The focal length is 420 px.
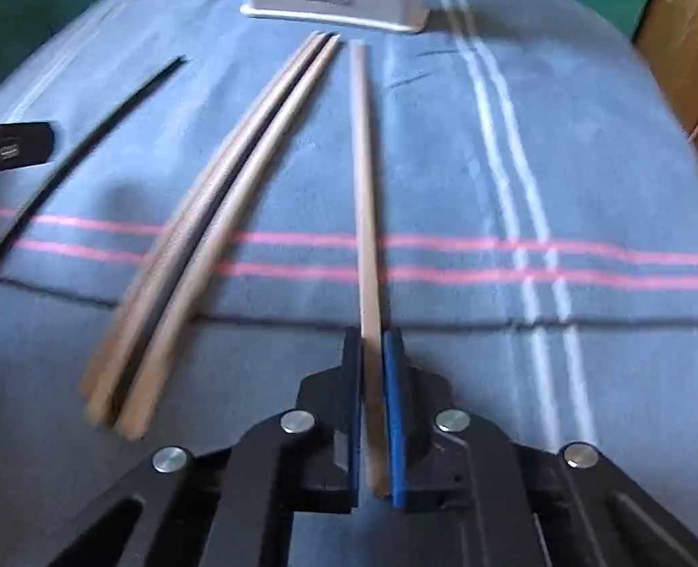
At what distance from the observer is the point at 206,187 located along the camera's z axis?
0.543ft

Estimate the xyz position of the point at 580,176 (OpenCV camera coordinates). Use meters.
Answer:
(0.114, -0.050, 0.177)

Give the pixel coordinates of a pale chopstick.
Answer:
[364, 176]

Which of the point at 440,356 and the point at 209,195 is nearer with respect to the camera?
the point at 440,356

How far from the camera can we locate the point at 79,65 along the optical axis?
0.747 ft

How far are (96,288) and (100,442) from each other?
0.06 meters

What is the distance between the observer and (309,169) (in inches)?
6.88

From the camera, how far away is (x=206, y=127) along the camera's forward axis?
189mm

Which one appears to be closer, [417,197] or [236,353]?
[236,353]

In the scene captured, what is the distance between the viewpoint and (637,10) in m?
0.94

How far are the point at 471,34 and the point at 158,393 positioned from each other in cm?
28.4

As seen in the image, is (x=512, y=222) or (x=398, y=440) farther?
(x=512, y=222)

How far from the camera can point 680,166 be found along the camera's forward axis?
18.8 cm

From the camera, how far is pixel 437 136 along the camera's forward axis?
18.8 centimetres

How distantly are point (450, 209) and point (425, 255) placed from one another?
26 millimetres

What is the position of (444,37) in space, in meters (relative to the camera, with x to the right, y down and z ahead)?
(0.063, -0.165, 0.240)

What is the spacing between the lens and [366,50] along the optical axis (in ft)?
0.74

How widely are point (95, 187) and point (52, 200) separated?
0.085 ft
